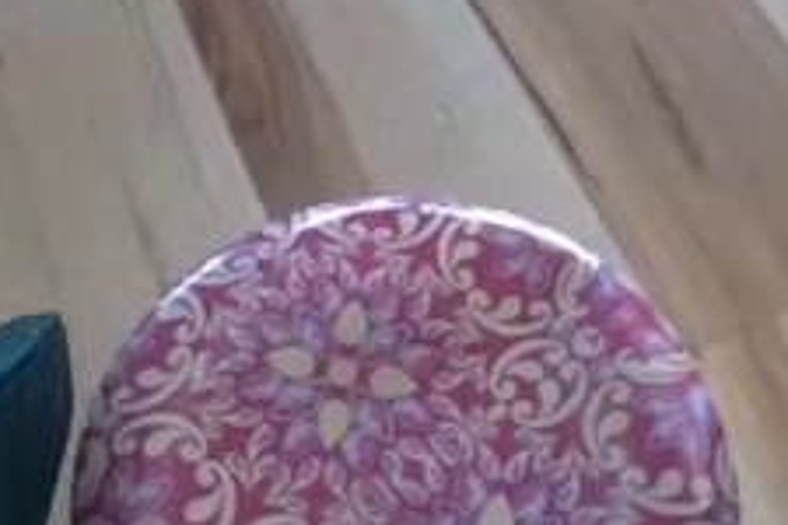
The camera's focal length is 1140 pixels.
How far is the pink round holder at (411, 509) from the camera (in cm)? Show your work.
Physical size ≈ 6.1 cm
Edge pixels: (74, 497), (733, 491)
Apparent size = sqrt((733 - 74)^2 + (497 - 491)^2) = 659 px
Distance = focal length * physical size / apparent size = 1140 * 6.1 / 659 = 10.6 cm
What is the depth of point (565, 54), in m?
0.183
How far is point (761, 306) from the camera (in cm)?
15.7
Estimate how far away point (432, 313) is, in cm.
11.2
